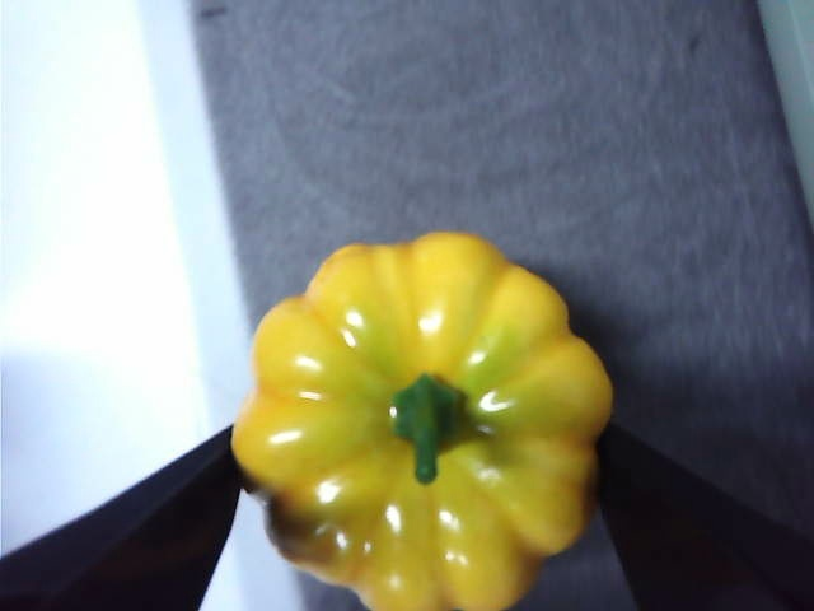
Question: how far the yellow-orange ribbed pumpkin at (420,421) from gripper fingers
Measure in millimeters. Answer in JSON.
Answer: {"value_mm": 26}

